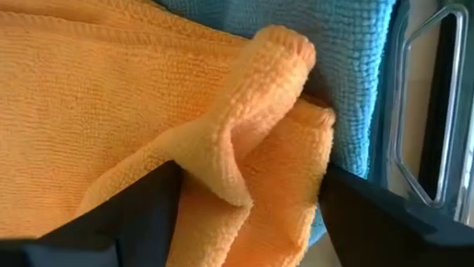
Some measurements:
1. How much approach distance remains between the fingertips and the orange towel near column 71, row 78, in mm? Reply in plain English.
Only counting the approach direction, the orange towel near column 71, row 78 is forward of the fingertip plane by 26 millimeters.
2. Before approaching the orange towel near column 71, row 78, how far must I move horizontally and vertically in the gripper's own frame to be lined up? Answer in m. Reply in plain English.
The in-plane displacement from the gripper axis to the orange towel near column 71, row 78 amounts to 0.074 meters left and 0.030 meters up.
